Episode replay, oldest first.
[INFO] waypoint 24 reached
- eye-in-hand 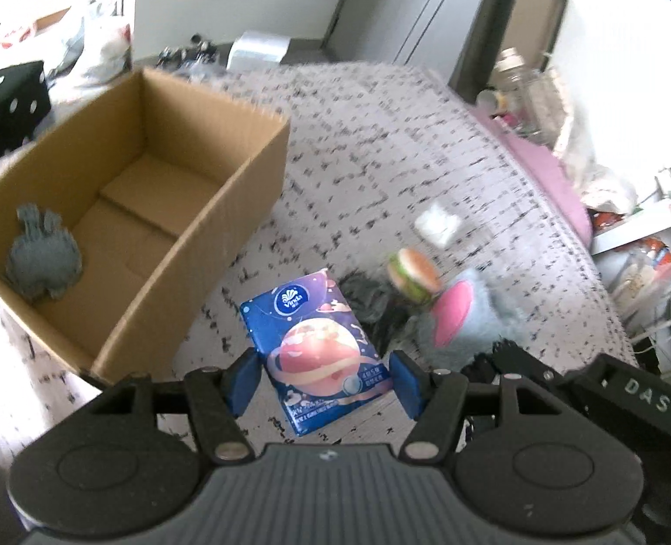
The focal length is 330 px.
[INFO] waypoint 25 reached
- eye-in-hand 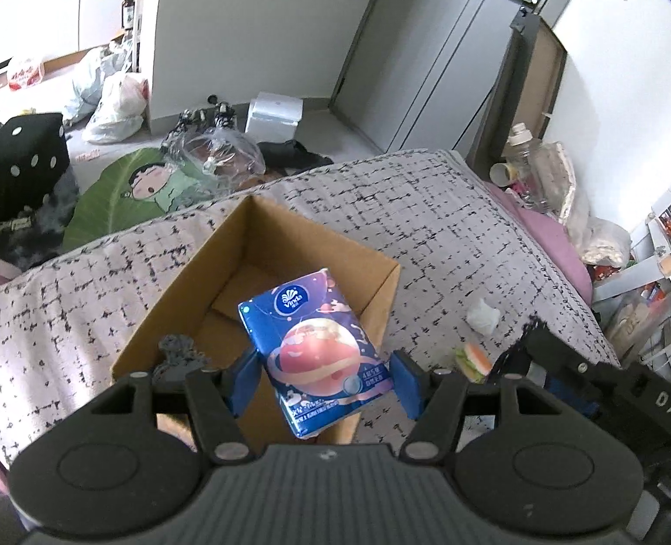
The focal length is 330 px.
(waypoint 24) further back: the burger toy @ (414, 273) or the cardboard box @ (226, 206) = the burger toy
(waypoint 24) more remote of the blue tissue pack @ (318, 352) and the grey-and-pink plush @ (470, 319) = the grey-and-pink plush
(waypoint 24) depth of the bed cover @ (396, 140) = 37.5 cm
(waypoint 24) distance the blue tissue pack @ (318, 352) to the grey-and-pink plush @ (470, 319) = 12.7 cm
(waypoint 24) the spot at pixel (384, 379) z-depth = 12.8 cm
